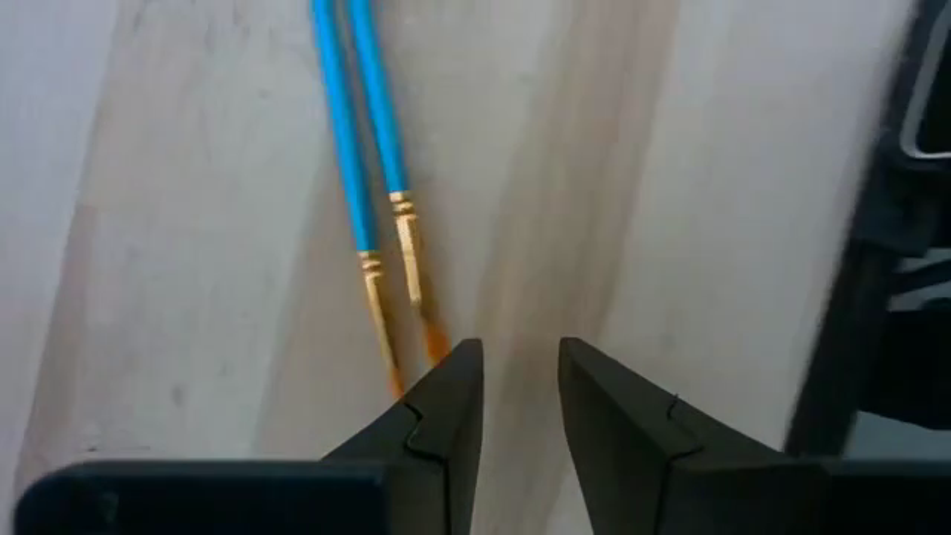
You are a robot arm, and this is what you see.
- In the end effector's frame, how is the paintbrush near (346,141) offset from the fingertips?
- 0.040 meters left, 0.046 meters up and 0.015 meters forward.
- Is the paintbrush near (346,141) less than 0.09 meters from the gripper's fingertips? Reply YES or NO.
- YES.
